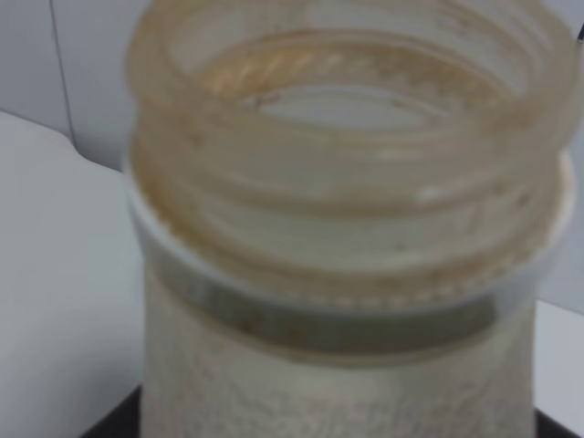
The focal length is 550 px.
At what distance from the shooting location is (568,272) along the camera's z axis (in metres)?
0.42

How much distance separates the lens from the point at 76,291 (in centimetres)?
39.4

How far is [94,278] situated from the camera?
1.332 ft

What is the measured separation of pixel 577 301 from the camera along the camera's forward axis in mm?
434

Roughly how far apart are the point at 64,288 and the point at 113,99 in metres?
0.17

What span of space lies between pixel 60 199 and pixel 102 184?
0.04m

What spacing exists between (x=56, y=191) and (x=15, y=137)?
0.334 ft

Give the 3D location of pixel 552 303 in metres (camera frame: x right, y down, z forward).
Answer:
(0.209, 0.064, 0.441)

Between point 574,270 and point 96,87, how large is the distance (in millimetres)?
415

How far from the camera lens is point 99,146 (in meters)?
0.52

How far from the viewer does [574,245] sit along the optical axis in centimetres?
40.3

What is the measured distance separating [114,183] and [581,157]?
0.37 m

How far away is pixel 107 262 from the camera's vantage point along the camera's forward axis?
420 mm

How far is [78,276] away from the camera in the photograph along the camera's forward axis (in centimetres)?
40.4

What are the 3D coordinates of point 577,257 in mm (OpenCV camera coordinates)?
(213, 26, 413)

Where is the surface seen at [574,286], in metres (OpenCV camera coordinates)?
(0.218, 0.049, 0.425)

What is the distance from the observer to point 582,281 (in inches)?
16.54
